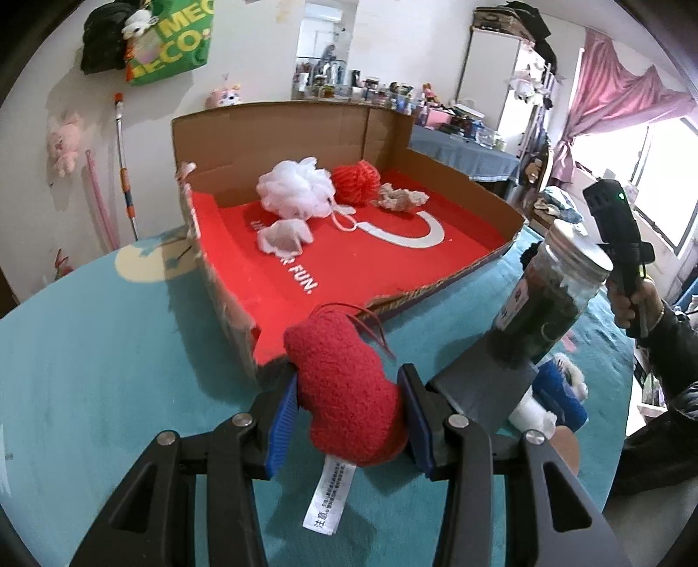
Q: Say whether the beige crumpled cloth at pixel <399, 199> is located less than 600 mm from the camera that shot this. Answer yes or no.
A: Yes
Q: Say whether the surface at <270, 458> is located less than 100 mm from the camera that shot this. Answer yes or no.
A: Yes
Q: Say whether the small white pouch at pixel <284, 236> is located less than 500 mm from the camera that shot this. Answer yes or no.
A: Yes
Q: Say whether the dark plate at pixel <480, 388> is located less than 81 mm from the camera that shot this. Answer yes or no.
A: No
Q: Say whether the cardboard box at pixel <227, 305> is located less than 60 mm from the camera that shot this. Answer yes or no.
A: No
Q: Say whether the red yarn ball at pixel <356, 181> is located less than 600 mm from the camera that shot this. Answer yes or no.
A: Yes
